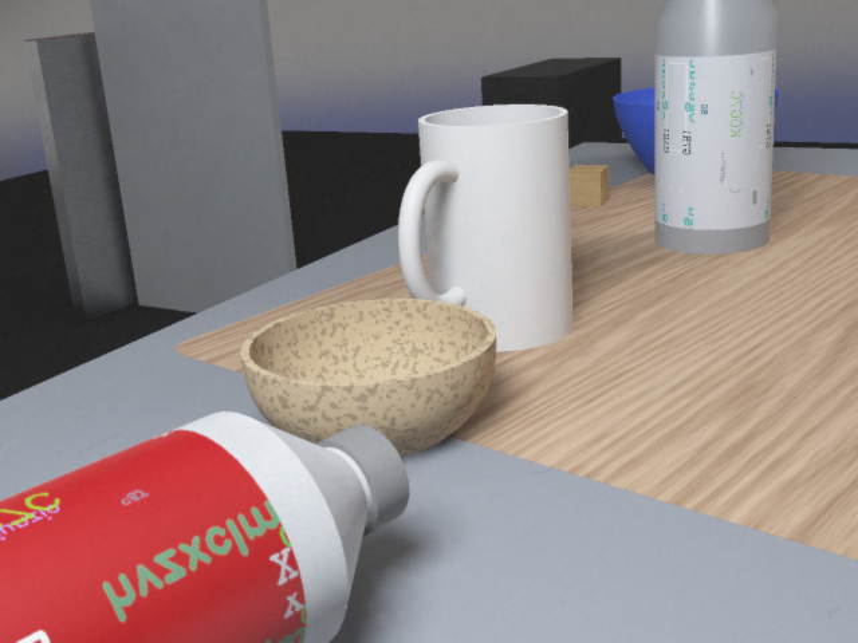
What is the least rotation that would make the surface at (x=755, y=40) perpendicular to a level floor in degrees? 0°.
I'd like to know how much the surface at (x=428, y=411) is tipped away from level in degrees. 75°.
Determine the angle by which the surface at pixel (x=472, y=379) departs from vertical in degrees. 6°.
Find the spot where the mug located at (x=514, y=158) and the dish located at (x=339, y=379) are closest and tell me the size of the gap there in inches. 0.3 inches.
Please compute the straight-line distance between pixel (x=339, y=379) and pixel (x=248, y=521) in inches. 8.5 inches.
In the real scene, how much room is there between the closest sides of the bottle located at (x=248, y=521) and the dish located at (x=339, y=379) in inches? 2.0 inches.
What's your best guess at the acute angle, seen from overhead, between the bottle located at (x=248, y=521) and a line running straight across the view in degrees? 47°.
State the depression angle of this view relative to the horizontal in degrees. 19°.
